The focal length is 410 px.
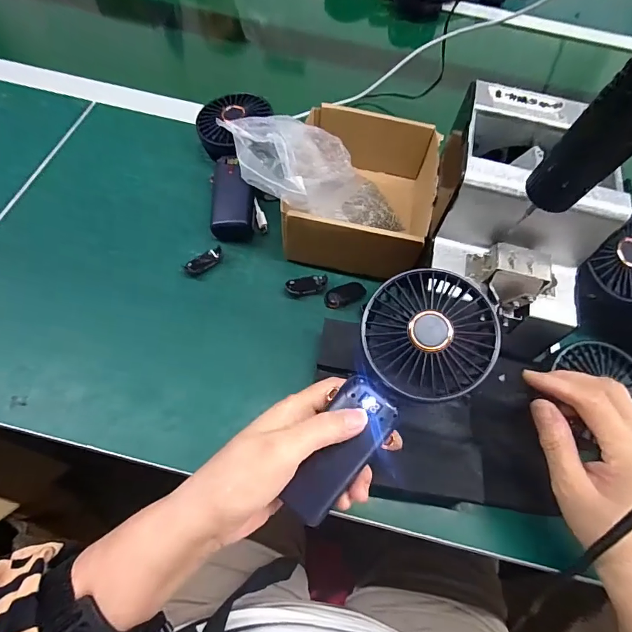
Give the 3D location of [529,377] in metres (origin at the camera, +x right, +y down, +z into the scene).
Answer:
(0.155, 0.045, 0.295)

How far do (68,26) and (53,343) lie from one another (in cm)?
96.3

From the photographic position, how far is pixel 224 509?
8.62 inches

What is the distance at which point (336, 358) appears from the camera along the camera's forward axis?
1.131 feet

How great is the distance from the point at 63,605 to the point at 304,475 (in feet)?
0.482

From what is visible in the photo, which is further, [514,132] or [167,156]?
[167,156]

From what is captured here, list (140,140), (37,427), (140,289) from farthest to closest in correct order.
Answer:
1. (140,140)
2. (140,289)
3. (37,427)

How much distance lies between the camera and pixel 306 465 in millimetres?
242

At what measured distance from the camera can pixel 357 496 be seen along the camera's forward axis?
0.832 ft

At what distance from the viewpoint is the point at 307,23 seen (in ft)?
2.830

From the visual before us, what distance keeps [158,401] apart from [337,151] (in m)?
0.286

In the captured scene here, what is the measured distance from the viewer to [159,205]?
18.21 inches

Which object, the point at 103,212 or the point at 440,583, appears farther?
the point at 440,583

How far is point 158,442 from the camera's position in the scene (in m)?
0.333

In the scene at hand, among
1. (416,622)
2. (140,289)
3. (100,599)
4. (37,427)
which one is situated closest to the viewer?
(100,599)

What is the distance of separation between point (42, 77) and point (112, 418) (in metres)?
0.487

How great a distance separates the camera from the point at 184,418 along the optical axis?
34.2 centimetres

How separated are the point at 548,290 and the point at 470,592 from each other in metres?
0.400

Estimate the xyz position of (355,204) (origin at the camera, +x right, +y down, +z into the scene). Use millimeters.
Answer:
(43, -120, 446)

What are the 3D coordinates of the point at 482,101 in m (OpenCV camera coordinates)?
(0.138, -0.177, 0.346)

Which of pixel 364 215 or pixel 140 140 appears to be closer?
pixel 364 215

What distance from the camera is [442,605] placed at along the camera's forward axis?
0.453 m

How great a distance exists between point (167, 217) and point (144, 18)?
930mm
